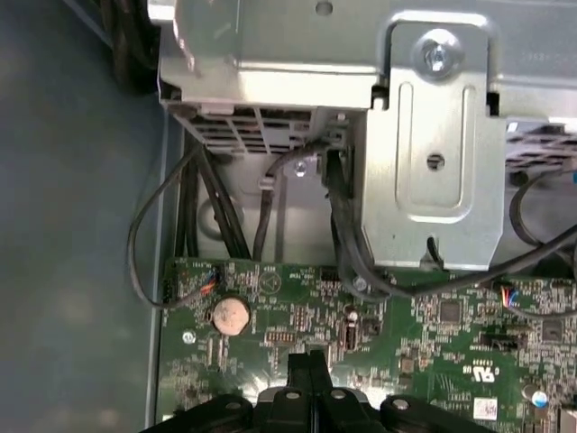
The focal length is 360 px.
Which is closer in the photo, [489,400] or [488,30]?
[488,30]

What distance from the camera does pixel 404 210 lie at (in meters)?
0.12

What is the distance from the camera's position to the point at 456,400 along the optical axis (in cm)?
19.9

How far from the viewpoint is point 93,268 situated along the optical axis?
0.13 m

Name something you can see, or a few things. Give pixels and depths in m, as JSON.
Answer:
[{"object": "coin battery", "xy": [229, 317], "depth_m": 0.196}, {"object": "metal drive cage", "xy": [432, 134], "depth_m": 0.121}]

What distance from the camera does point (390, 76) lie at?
0.402 ft

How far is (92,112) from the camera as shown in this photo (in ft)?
0.42

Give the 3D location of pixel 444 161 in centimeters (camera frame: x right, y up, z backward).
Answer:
(5.4, 2.0, -12.1)

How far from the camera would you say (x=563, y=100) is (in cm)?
12.4

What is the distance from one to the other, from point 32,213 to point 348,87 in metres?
0.11

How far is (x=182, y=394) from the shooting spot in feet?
0.66

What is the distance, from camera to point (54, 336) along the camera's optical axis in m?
0.11

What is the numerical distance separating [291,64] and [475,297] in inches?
6.40

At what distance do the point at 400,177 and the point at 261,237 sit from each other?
11.1 centimetres

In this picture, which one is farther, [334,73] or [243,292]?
[243,292]

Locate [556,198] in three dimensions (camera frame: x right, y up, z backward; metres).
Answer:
(0.165, 0.014, -0.216)

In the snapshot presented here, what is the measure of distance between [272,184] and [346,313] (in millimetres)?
86

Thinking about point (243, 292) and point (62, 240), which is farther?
point (243, 292)
